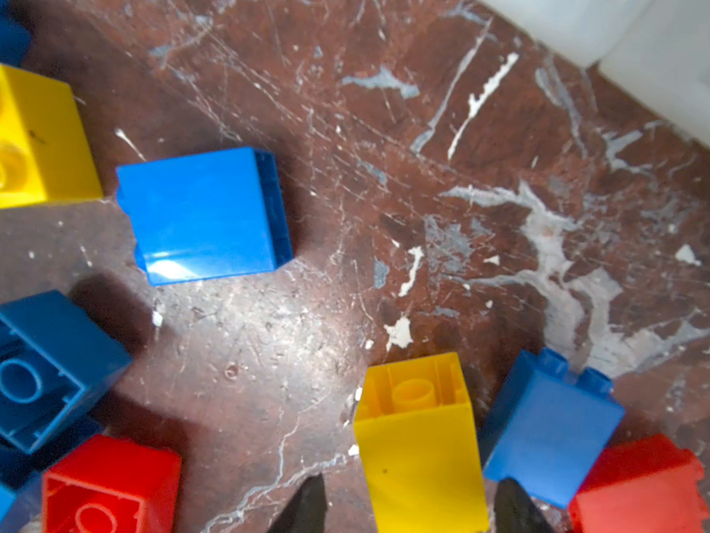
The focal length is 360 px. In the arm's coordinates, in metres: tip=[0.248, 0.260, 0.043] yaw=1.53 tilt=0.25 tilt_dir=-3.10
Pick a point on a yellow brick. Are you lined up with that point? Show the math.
Yellow brick: pixel (413, 417)
Where the gripper would land: (410, 480)
Offset right in the picture: about 0.000 m
Offset up in the picture: about 0.018 m
Picture right, in the arm's axes = (cos(yaw), sin(yaw)) = (cos(1.53), sin(1.53)) = (0.041, 0.999)
Picture up, in the arm's axes = (-sin(yaw), cos(yaw)) = (-0.999, 0.041)
Move = offset right * picture right + offset up * picture up = 0.000 * (0.041, 0.999) + 0.018 * (-0.999, 0.041) = (-0.018, 0.001) m
Goal = tip + move = (0.248, 0.260) + (-0.018, 0.001) = (0.230, 0.261) m
Length of the move = sqrt((-0.018)^2 + 0.001^2) = 0.018 m
Lined up (within 0.02 m)? 0.018 < 0.02, so yes
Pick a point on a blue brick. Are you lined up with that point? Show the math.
Blue brick: pixel (554, 417)
Where the gripper would land: (410, 480)
Offset right in the picture: about 0.044 m
Offset up in the picture: about 0.009 m
Picture right, in the arm's axes = (cos(yaw), sin(yaw)) = (cos(1.53), sin(1.53)) = (0.041, 0.999)
Picture up, in the arm's axes = (-sin(yaw), cos(yaw)) = (-0.999, 0.041)
Move = offset right * picture right + offset up * picture up = 0.044 * (0.041, 0.999) + 0.009 * (-0.999, 0.041) = (-0.007, 0.044) m
Goal = tip + move = (0.248, 0.260) + (-0.007, 0.044) = (0.241, 0.304) m
Length of the move = sqrt((-0.007)^2 + 0.044^2) = 0.045 m
Lined up (within 0.02 m)? 0.045 >= 0.02, so no
